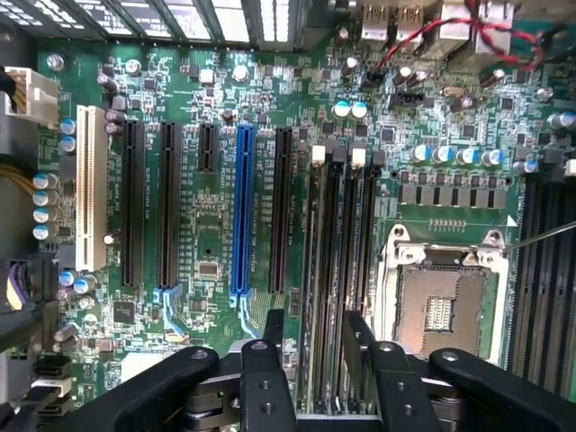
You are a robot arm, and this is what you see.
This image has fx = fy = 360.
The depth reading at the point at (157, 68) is 8 inches.
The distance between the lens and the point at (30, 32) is 7 inches.
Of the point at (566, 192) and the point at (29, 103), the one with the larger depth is the point at (566, 192).
